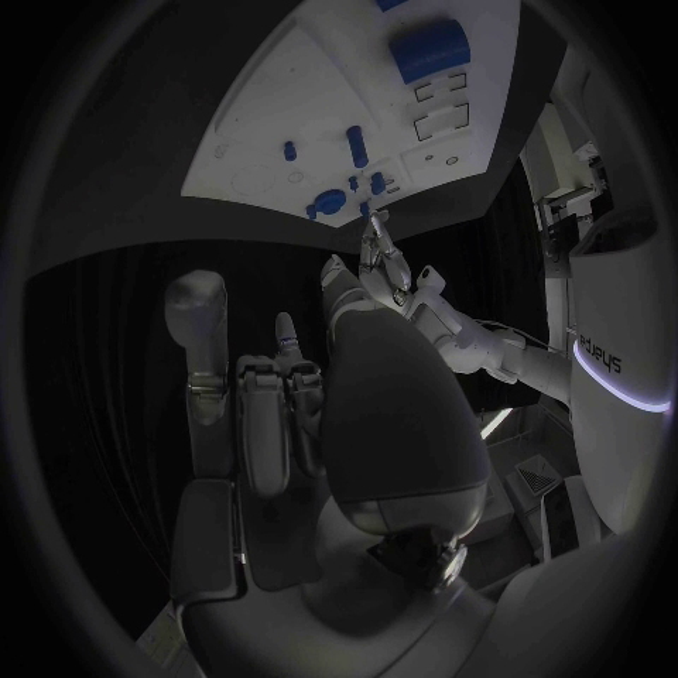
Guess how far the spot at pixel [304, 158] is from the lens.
0.201 metres.

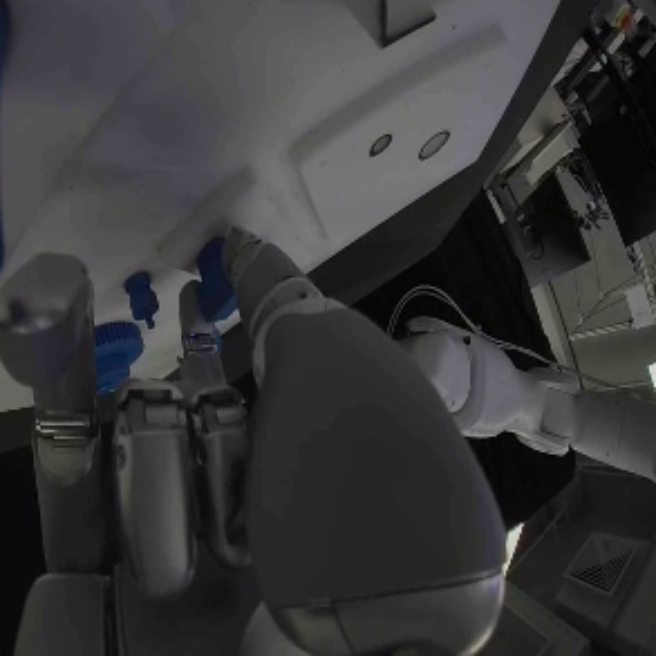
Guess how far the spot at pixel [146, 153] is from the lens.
0.074 metres.

